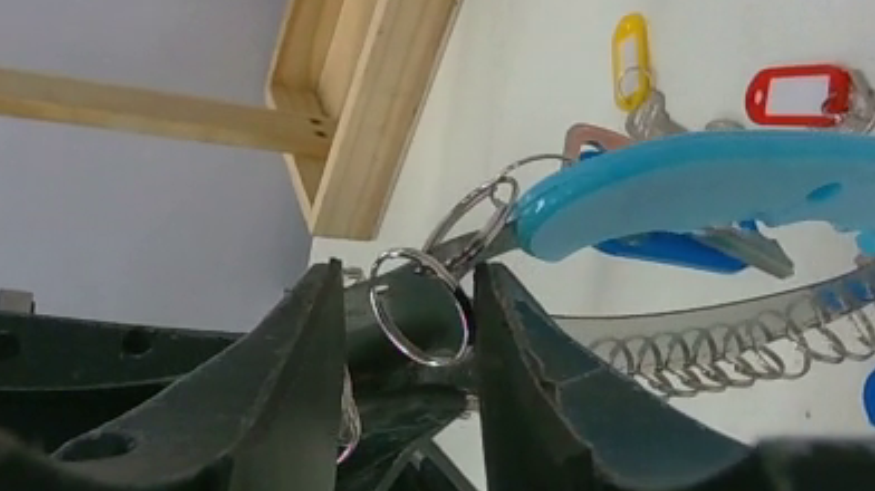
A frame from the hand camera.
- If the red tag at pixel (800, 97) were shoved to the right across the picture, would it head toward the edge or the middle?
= the edge
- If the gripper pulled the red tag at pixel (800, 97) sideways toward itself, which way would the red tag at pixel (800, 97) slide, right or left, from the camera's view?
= left
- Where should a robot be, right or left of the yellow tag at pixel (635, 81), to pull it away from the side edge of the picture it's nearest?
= left
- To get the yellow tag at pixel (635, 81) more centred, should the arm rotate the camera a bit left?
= no
